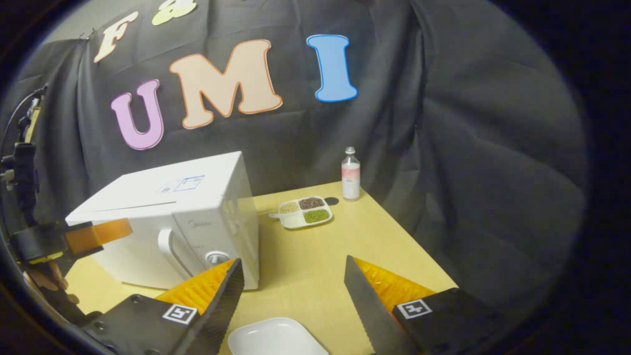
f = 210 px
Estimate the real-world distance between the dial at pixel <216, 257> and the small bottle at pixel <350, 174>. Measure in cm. Approximately 47.0 cm.
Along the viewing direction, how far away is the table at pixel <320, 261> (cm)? Approximately 42.1 cm.
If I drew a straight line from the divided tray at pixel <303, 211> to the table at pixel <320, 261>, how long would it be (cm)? Approximately 21.2 cm.
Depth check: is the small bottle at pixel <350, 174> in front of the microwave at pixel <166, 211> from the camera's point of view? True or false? False.
